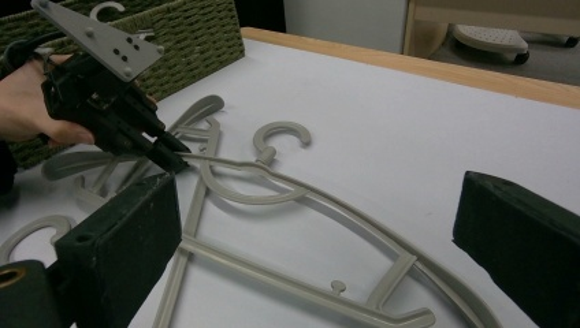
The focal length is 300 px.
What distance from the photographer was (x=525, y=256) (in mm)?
69

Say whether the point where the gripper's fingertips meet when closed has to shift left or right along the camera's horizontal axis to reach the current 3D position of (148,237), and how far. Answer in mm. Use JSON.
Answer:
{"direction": "left", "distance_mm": 42}

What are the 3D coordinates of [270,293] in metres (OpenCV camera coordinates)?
(-0.014, 0.094, 0.216)

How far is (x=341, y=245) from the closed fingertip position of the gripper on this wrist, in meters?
0.141

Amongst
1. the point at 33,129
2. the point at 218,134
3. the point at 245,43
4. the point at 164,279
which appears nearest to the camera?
the point at 164,279

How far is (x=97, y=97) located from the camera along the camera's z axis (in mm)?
274

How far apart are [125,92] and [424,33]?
1.624 meters

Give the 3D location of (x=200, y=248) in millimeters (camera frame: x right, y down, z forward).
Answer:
(-74, 70, 247)

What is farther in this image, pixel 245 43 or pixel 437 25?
pixel 437 25

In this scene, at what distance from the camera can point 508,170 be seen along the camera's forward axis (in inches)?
10.65

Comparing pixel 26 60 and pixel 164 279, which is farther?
pixel 26 60

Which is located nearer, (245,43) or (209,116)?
(209,116)

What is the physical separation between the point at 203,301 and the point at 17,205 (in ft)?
0.857

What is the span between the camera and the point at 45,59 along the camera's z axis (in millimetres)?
263

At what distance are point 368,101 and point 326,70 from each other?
112 mm

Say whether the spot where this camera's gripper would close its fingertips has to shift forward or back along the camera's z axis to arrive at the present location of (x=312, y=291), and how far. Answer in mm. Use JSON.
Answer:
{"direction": "forward", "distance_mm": 97}

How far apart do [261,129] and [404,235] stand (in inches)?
7.77

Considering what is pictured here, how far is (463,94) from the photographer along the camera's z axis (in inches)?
14.47

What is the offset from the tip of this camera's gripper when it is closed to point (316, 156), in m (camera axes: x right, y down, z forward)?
(0.020, -0.014, 0.205)

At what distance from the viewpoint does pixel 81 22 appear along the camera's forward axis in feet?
0.742

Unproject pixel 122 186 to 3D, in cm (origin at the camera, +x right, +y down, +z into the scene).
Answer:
(-17.8, 2.4, 31.5)

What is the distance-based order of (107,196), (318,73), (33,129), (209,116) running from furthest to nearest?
(318,73) → (209,116) → (107,196) → (33,129)

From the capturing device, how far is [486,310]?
178mm

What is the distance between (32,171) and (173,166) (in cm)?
20.1

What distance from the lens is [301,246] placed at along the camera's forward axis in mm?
241

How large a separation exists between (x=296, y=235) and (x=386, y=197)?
88mm

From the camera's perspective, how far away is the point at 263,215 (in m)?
0.269
